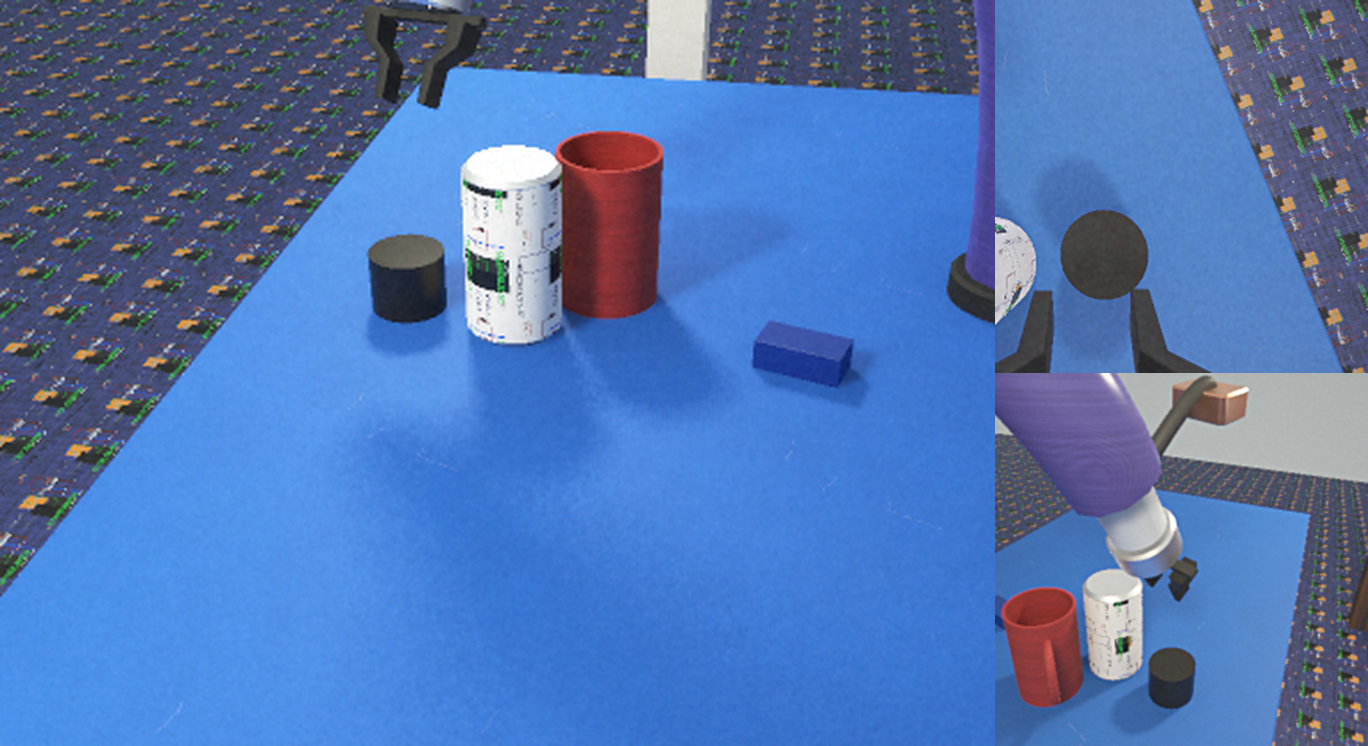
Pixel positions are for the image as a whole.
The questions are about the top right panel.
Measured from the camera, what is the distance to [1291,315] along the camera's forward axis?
1.040 feet

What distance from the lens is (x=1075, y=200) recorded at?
296 mm

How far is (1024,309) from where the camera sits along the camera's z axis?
0.29m

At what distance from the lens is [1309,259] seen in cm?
123.8
